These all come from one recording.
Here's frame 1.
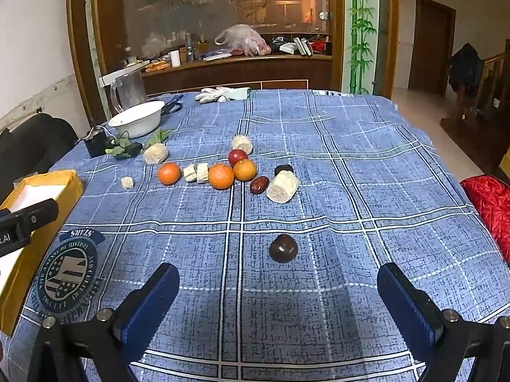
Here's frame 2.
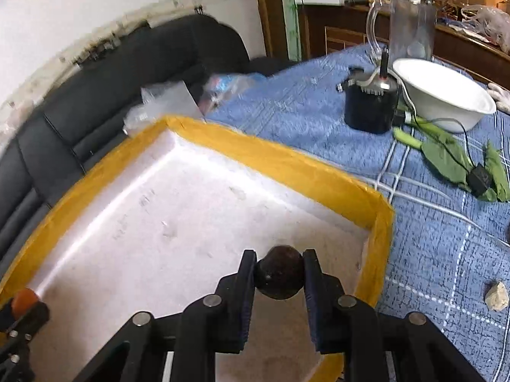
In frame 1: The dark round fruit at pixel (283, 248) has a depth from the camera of 22 centimeters.
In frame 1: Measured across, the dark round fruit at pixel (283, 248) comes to 3 centimeters.
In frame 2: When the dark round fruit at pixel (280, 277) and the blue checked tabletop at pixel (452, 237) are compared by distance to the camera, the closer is the dark round fruit.
